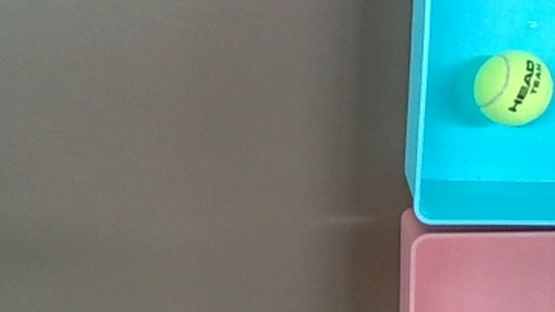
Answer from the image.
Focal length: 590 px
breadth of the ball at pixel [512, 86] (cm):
6.4
